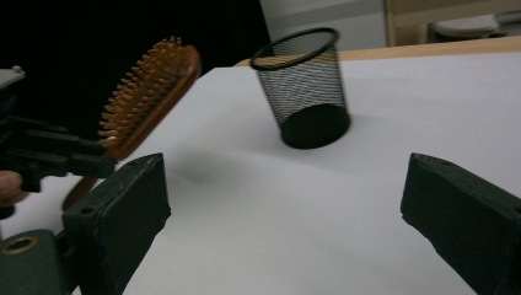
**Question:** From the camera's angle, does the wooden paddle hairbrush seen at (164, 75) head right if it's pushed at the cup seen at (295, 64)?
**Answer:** yes

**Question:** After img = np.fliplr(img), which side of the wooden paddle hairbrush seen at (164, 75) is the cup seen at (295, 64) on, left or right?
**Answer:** left

